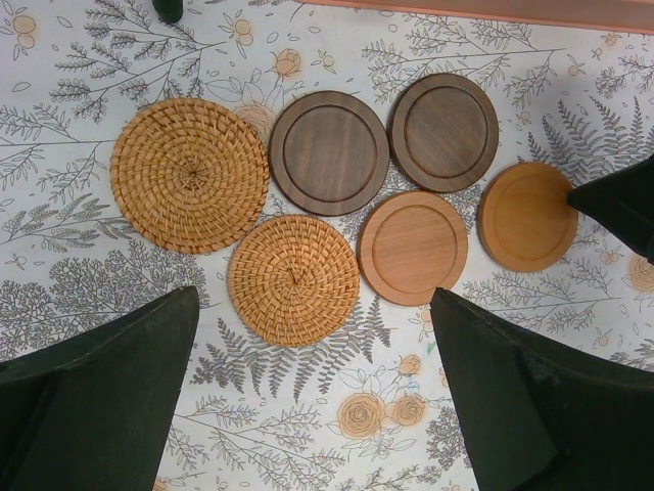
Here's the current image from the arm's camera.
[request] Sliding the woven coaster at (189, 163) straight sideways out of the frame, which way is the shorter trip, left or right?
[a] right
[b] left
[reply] b
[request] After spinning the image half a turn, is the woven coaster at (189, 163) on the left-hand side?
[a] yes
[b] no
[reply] b
